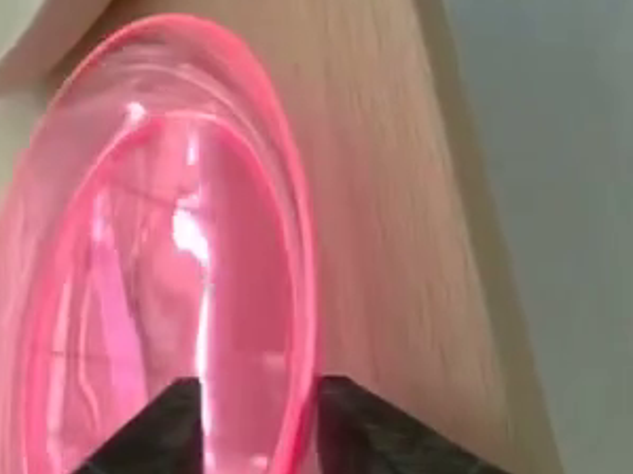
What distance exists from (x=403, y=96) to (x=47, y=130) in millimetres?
116

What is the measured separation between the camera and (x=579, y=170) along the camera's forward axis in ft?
0.840

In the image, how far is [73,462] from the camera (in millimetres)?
160

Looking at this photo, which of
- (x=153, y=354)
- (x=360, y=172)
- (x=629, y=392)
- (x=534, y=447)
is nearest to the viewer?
(x=534, y=447)

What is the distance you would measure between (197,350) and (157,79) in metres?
0.067

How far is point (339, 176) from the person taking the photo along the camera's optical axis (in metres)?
0.123

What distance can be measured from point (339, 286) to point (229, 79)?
53mm

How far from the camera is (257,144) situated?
134mm

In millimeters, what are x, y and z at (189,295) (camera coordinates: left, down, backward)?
(27, 12, -144)

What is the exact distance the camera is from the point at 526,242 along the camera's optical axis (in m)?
0.261

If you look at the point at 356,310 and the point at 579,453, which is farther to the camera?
the point at 579,453

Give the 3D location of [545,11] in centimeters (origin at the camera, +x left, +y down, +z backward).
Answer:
(-8.4, -8.4, -28.2)

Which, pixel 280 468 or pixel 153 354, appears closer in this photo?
pixel 280 468

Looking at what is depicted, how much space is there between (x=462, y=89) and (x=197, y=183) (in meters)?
0.056

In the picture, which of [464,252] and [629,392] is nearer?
[464,252]

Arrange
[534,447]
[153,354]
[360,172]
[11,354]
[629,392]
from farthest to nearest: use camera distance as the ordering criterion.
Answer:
[629,392], [11,354], [153,354], [360,172], [534,447]

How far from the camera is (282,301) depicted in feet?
0.408

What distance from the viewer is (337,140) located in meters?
0.126

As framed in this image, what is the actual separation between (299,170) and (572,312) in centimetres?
15.2

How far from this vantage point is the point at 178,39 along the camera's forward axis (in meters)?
0.156

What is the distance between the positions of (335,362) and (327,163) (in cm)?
3.6

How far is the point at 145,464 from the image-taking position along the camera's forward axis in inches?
2.81

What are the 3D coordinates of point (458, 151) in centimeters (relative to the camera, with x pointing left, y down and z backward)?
(-2.2, -1.3, -11.5)
